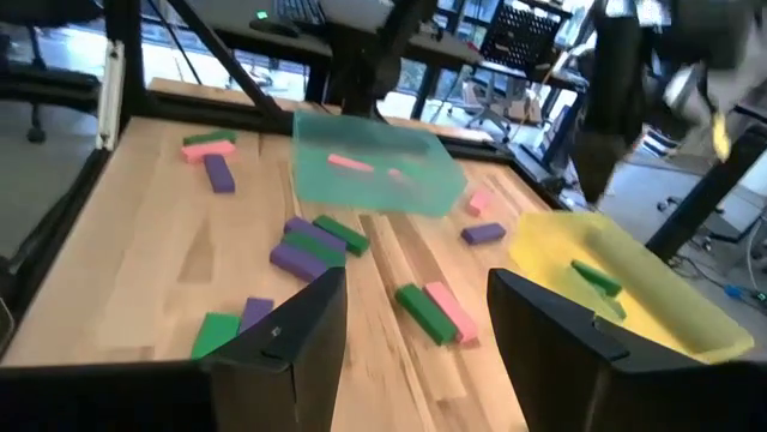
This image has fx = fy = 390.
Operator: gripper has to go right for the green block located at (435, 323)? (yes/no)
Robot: Yes.
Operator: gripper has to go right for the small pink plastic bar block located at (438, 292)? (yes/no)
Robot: Yes.
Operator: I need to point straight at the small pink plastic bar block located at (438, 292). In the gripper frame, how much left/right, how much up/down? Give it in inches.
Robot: Right 1.7 inches and down 7.1 inches.
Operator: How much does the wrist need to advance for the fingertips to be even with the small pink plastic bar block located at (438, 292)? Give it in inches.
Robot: Roughly 11.4 inches.
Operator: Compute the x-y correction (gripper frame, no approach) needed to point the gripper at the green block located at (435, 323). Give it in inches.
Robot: Right 1.4 inches and down 7.4 inches.
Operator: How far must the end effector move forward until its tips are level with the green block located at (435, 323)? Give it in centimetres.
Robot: Roughly 24.2 centimetres.
